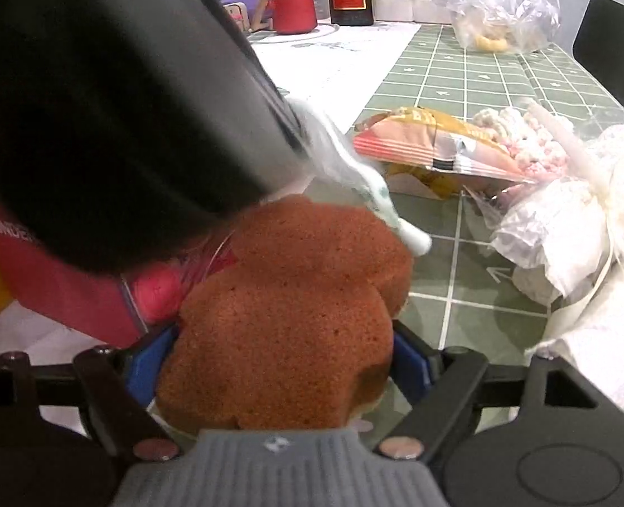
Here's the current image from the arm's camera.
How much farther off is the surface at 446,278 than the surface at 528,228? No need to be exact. 5 cm
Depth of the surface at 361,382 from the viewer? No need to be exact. 11 cm
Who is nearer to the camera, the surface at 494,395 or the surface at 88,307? the surface at 494,395
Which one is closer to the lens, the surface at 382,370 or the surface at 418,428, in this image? the surface at 418,428
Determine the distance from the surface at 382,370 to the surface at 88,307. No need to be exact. 12 cm
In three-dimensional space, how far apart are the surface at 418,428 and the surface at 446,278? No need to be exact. 13 cm
